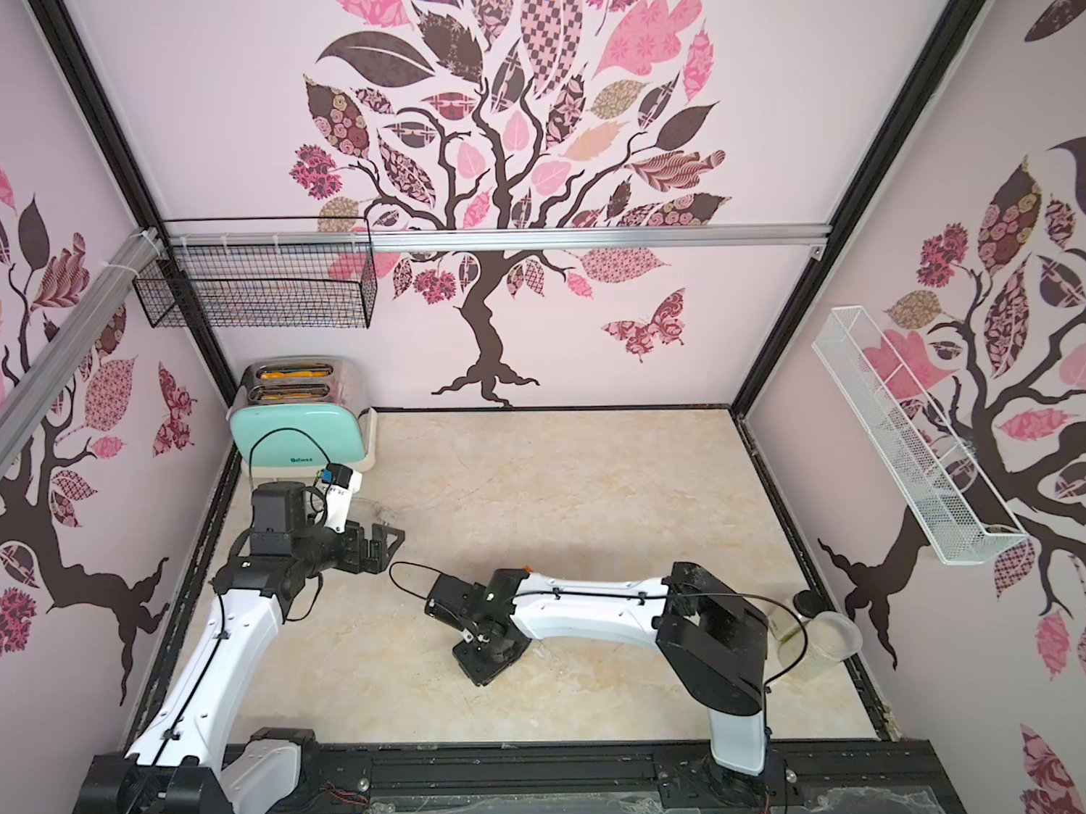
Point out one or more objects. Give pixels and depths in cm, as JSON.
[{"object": "black wire basket", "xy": [320, 268], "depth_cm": 95.0}, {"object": "white wire basket", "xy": [956, 503], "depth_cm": 67.3}]
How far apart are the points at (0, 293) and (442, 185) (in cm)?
63.7
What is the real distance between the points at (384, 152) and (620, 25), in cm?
38.1
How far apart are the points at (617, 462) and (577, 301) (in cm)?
35.1
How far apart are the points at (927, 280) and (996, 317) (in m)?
0.13
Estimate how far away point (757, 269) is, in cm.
102.3
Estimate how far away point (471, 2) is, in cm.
70.7
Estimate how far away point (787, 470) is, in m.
1.12
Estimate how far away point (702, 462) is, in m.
1.14
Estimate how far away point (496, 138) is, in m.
0.83
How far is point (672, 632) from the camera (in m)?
0.47
